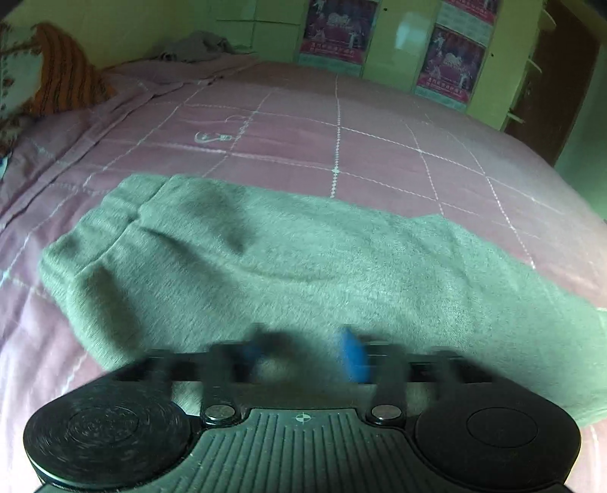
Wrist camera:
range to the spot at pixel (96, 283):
130 millimeters.
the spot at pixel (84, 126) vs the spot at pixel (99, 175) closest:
The spot at pixel (99, 175).
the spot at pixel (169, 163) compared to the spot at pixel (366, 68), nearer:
The spot at pixel (169, 163).
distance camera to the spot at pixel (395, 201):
334 millimeters.
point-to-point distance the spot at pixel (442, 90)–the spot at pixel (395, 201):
1765 millimeters.
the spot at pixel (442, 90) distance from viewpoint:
1476 millimeters.
